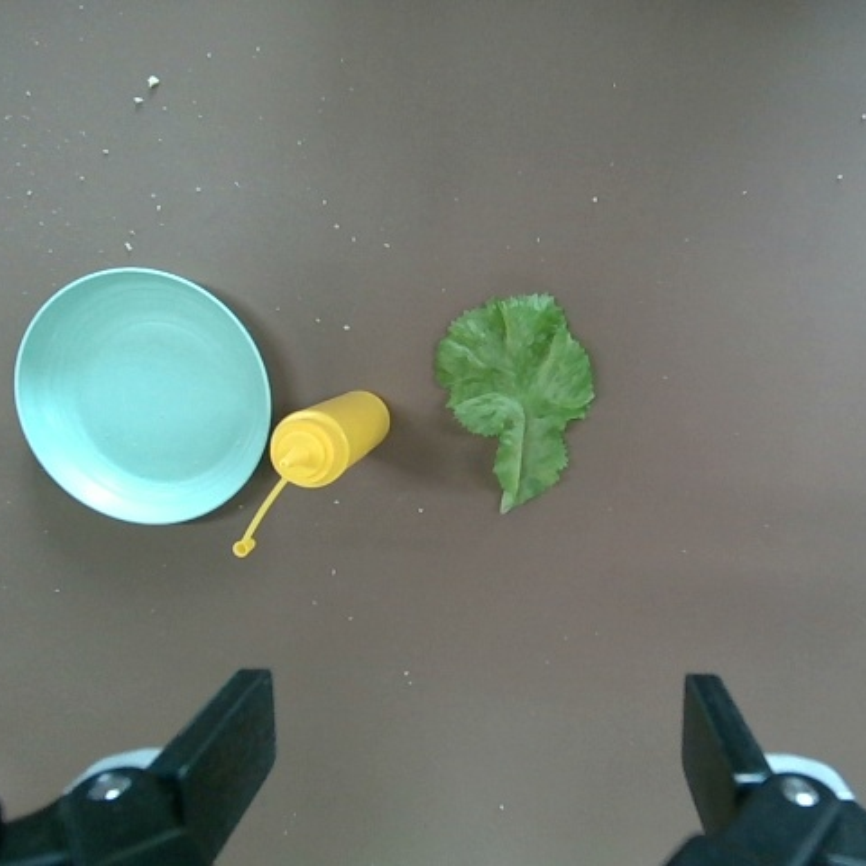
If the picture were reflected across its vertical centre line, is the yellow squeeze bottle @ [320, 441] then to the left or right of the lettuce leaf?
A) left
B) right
B
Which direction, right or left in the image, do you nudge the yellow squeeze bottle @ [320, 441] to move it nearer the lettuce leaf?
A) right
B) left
A
